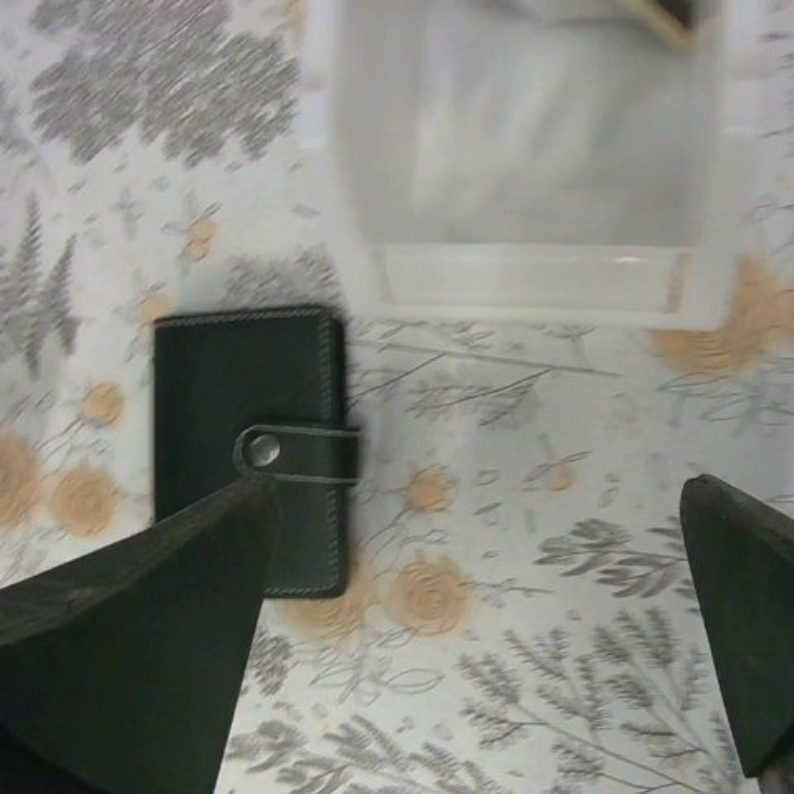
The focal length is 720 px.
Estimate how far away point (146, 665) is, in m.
0.09
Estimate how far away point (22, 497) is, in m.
0.29
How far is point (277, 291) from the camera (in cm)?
27.4
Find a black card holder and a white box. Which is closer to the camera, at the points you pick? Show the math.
Black card holder: at (250, 364), depth ≈ 25.6 cm
White box: at (459, 247), depth ≈ 21.7 cm
Comparison: 21.7 < 25.6
Closer to the camera: white box
